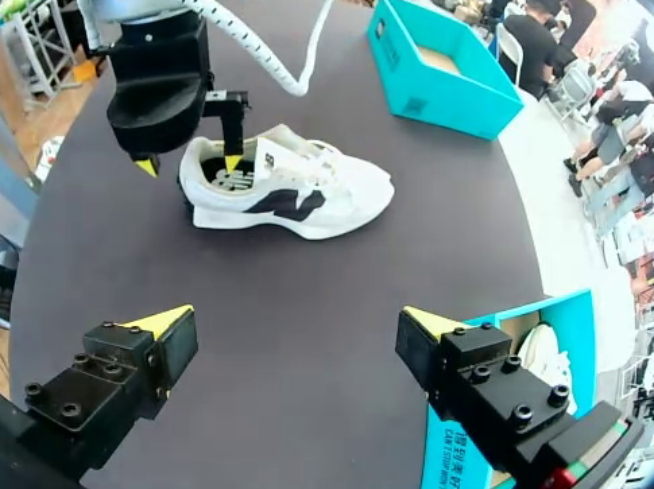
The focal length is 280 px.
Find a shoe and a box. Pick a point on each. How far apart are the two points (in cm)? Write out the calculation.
Shoe: pixel (293, 181), depth: about 32.1 cm
Box: pixel (442, 78), depth: about 43.5 cm
Difference across the image: about 34.2 cm
Depth difference = 43.5 - 32.1 = 11.4 cm
Straight-line distance = sqrt(difference across the image^2 + depth difference^2) = sqrt(34.2^2 + 11.4^2) = 36.0 cm
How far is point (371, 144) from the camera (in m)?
0.489
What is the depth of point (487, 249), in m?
0.433
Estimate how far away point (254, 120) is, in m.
0.471
